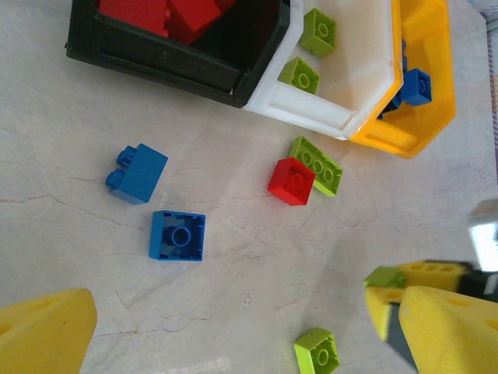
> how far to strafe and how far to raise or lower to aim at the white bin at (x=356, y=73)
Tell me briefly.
I'd say 10.6 cm right and 4.4 cm up.
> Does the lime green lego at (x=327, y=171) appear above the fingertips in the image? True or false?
True.
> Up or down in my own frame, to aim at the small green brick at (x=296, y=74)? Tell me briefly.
Needs to go up.
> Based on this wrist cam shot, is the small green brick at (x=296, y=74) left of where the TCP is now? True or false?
False.
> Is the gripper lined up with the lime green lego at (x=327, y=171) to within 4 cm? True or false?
False.
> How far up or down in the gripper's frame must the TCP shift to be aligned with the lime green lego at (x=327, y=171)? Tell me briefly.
It's 4.6 cm down.
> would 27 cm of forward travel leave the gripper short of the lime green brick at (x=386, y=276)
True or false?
False.
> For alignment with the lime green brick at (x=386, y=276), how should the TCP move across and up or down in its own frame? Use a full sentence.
It's 12.2 cm right and 11.2 cm down in the gripper's frame.
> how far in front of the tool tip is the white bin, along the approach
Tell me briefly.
23.6 cm along the approach axis.
